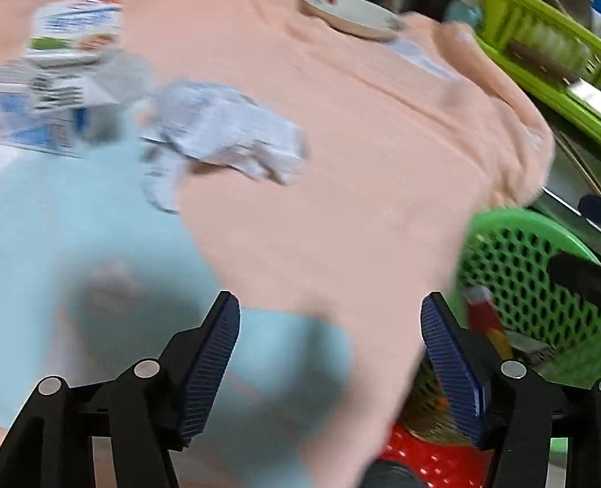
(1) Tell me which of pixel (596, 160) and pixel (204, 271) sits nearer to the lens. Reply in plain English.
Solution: Between pixel (596, 160) and pixel (204, 271), the one more in the foreground is pixel (204, 271).
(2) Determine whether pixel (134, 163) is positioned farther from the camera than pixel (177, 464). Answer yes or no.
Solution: yes
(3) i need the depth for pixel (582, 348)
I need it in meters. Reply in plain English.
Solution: The photo places pixel (582, 348) at a depth of 0.326m.
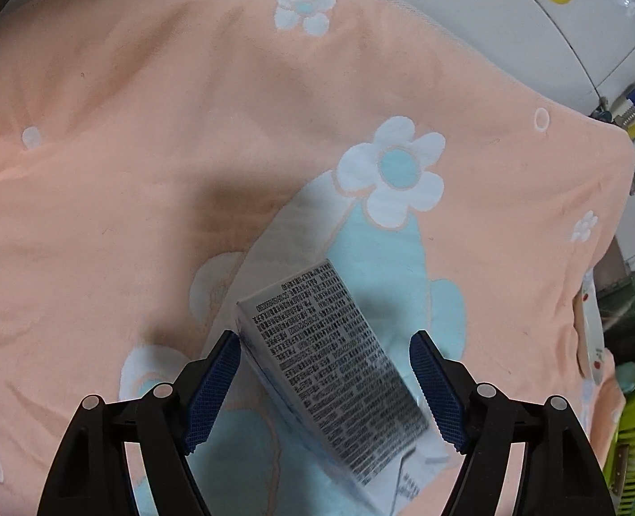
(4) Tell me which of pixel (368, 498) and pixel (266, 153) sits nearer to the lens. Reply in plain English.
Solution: Between pixel (368, 498) and pixel (266, 153), the one more in the foreground is pixel (368, 498).
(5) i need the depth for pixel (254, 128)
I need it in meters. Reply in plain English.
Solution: The photo places pixel (254, 128) at a depth of 0.159m.
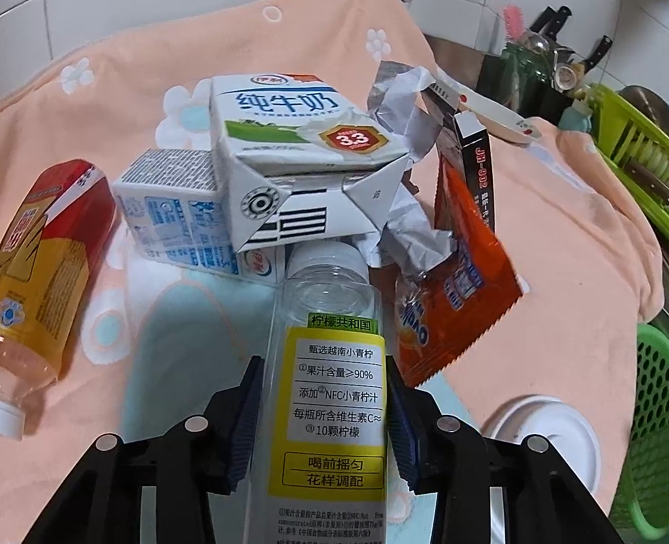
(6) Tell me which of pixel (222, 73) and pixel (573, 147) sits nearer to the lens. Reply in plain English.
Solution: Between pixel (222, 73) and pixel (573, 147), the one more in the foreground is pixel (222, 73).
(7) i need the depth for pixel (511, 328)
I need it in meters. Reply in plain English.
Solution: The photo places pixel (511, 328) at a depth of 0.180m.
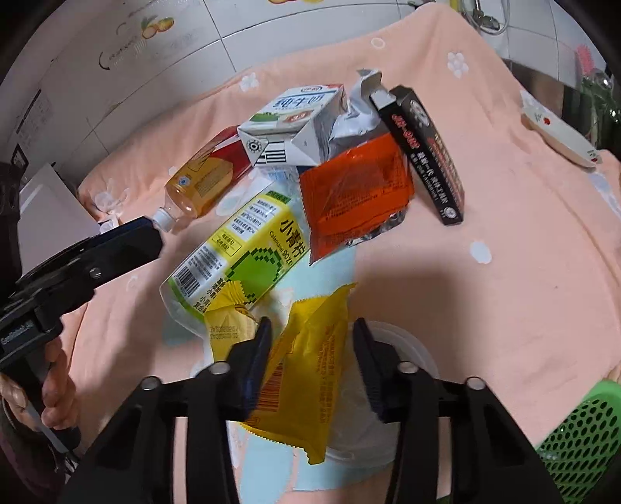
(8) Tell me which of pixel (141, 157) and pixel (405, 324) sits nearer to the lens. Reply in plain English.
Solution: Between pixel (141, 157) and pixel (405, 324), the one more in the foreground is pixel (405, 324).
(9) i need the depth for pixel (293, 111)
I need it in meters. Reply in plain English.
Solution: The photo places pixel (293, 111) at a depth of 0.162m.
